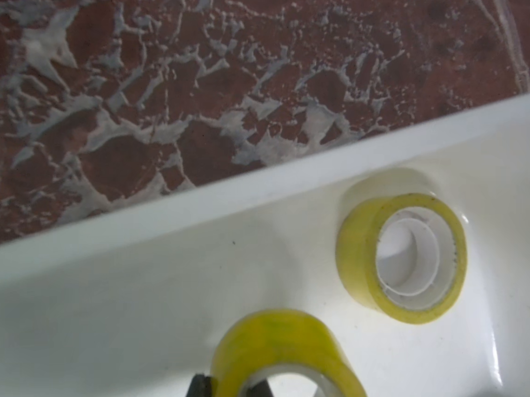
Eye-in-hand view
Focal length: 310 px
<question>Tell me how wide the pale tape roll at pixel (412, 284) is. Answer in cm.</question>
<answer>Somewhere near 4.9 cm.</answer>
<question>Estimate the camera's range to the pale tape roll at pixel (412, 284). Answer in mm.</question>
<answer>123 mm, roughly.</answer>
